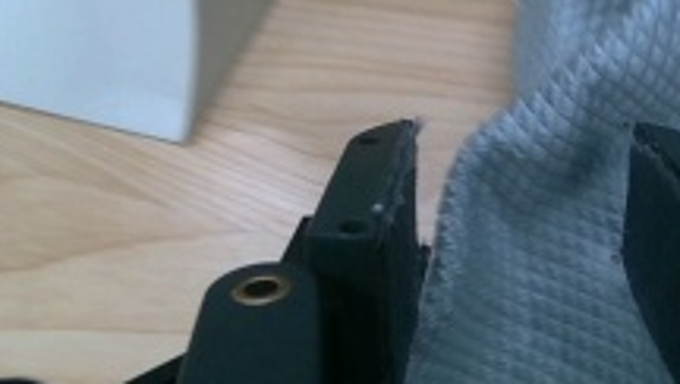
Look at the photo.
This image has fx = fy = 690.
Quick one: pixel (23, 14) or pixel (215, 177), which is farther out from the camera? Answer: pixel (23, 14)
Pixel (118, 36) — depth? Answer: 18.8 cm
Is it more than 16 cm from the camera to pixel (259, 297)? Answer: no
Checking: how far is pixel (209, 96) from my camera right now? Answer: 17.1 cm
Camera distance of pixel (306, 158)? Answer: 15.7 cm
